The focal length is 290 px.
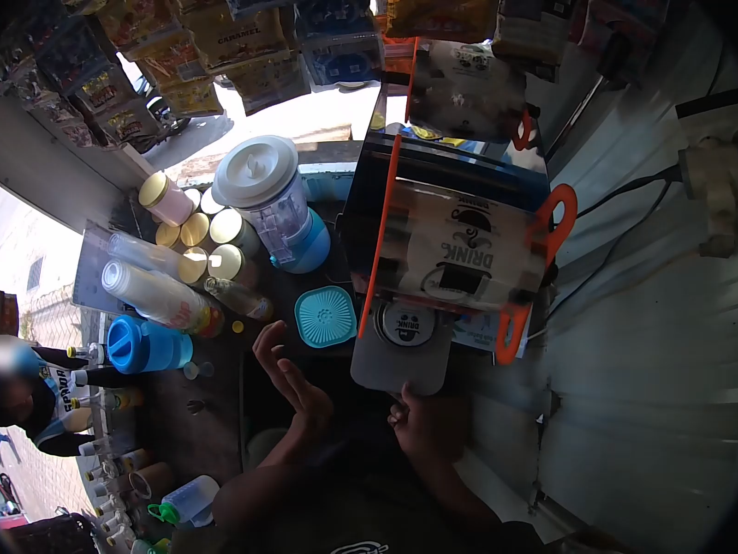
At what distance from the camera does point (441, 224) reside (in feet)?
0.64

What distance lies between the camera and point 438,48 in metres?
0.23

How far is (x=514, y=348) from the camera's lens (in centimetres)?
21.7

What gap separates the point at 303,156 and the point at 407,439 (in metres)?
0.67

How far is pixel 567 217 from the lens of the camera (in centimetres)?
16.5

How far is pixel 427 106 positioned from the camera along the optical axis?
27.4 centimetres

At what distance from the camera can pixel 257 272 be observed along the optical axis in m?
0.67

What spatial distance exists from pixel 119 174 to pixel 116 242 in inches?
10.26

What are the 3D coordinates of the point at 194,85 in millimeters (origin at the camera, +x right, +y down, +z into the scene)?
(-221, -248, 251)

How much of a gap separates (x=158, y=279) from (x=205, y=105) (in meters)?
0.31

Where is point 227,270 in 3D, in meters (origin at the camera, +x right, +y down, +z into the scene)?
(-0.306, -0.016, 0.563)

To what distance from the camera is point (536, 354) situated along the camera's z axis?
0.57m

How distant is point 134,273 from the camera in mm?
351

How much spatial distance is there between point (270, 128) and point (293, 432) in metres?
2.11

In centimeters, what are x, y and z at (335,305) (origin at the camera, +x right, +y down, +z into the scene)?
(-7.8, 6.7, 66.5)

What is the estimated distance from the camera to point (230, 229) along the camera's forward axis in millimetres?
593
